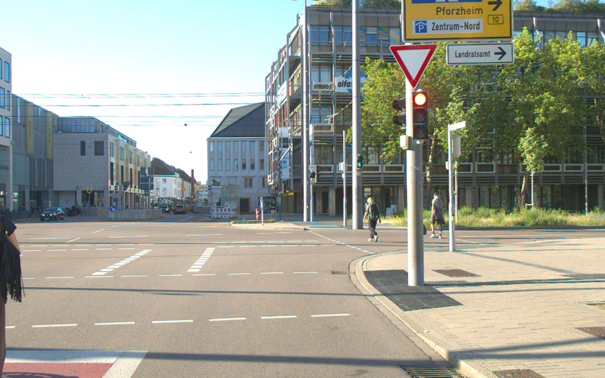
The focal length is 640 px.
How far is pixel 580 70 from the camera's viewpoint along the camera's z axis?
55.9 metres

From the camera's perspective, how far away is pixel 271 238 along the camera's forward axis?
24006mm

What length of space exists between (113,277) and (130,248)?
304 inches

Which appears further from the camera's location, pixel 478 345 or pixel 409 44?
pixel 409 44

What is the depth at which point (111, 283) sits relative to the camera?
11191mm

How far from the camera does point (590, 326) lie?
7.41 meters

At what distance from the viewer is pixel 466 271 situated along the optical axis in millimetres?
13318

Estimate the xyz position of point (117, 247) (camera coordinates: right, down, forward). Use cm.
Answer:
(-584, 175, 1993)

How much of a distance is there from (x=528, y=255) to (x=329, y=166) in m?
50.8

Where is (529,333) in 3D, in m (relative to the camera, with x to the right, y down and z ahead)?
(2.51, 1.52, 7.12)

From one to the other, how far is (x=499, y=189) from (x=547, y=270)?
62667 mm

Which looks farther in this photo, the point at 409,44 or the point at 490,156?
the point at 490,156

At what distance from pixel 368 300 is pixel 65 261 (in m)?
9.03

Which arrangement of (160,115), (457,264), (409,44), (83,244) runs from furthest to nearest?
(160,115) > (83,244) > (457,264) > (409,44)

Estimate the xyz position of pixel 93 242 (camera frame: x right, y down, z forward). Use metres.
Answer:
(-7.41, 1.80, 22.44)

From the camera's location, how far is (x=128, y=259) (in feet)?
52.4

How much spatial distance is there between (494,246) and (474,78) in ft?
138

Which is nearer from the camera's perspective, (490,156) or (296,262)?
(296,262)

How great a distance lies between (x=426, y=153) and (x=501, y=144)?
10.4 metres

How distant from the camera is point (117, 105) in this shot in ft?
118

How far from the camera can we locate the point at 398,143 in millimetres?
63171

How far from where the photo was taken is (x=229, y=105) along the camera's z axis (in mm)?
37232

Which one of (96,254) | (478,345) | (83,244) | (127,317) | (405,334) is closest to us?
(478,345)
